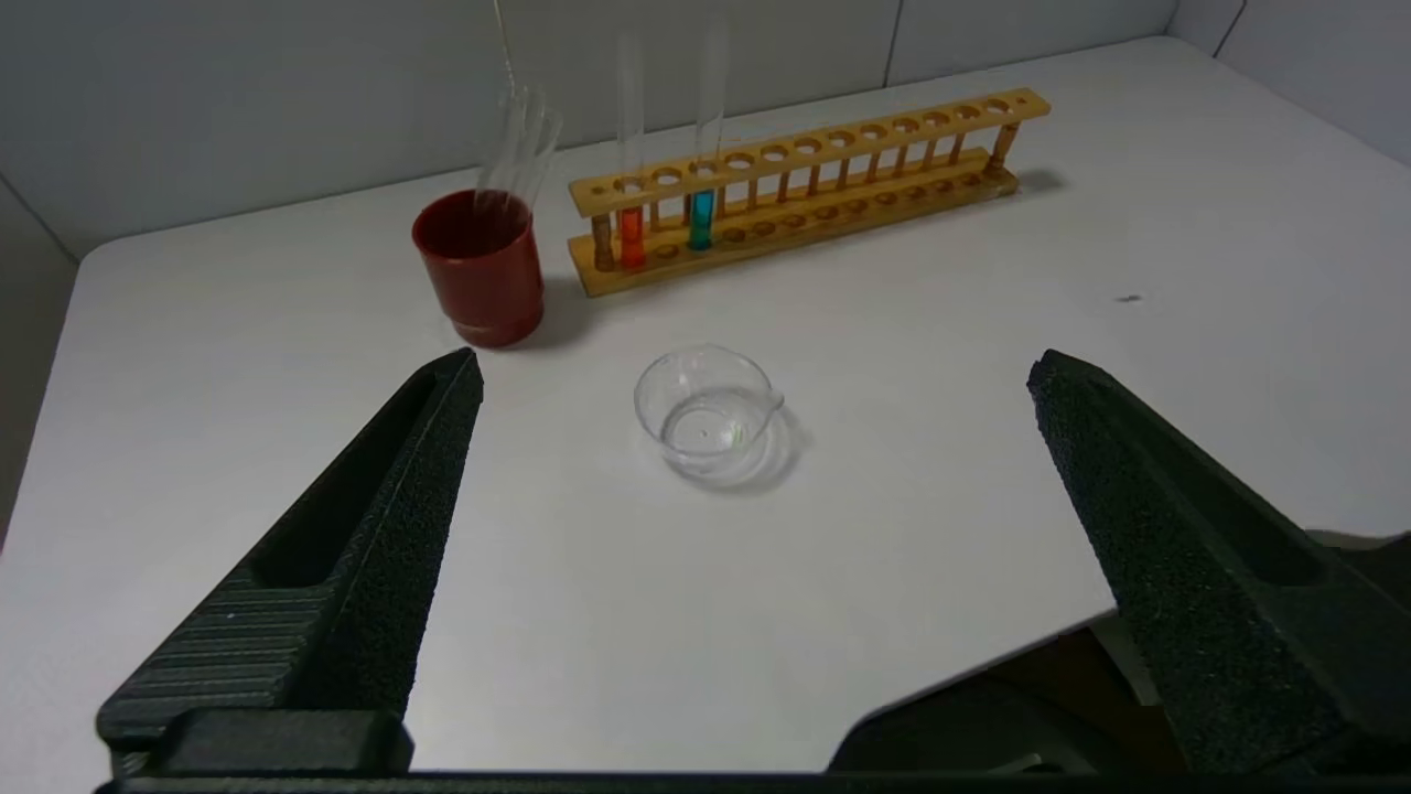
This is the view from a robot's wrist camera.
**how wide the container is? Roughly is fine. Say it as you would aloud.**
nine centimetres

